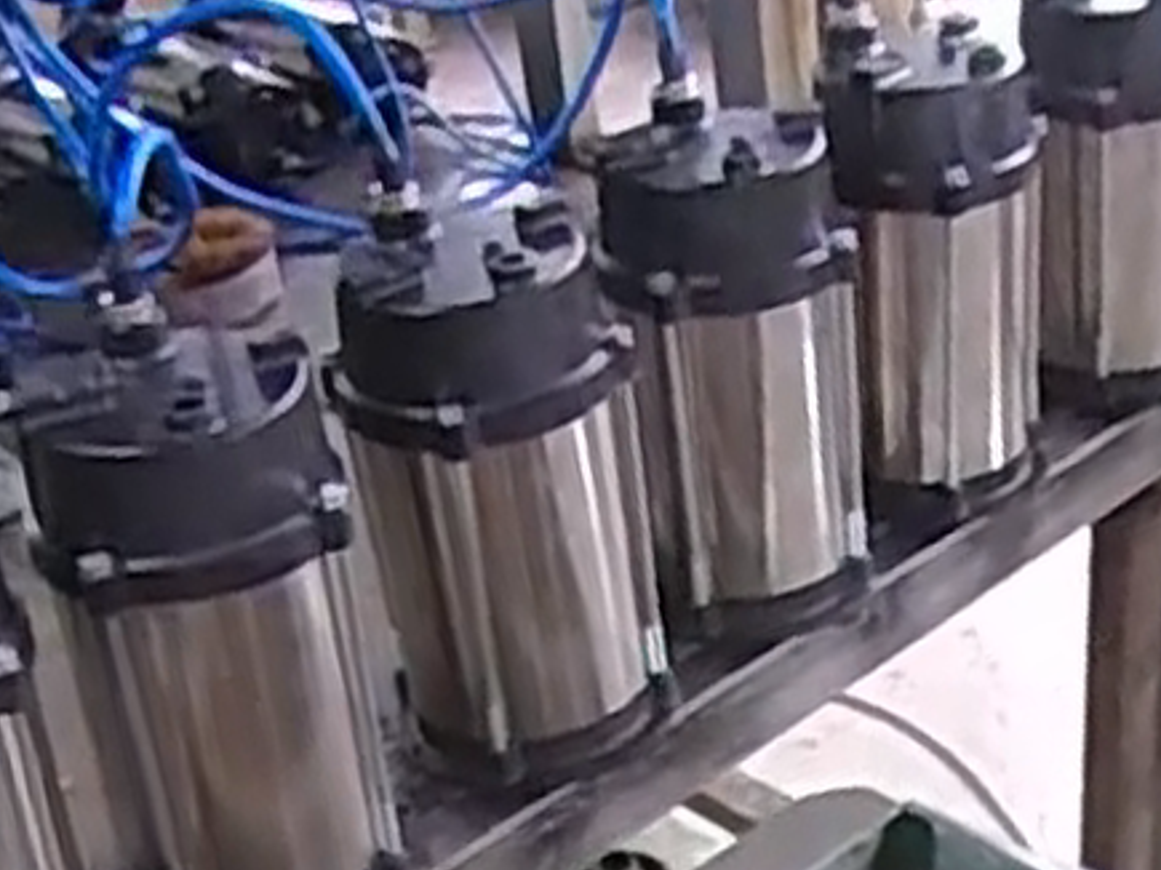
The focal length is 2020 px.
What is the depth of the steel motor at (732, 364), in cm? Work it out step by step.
Edge pixels: (717, 108), (747, 639)
Real span ≈ 27.4 cm
Span in pixels = √((747 − 717)² + (639 − 108)²) = 532 px
Distance = focal length × real span ÷ span in pixels = 2020 × 27.4 ÷ 532 = 104.0 cm
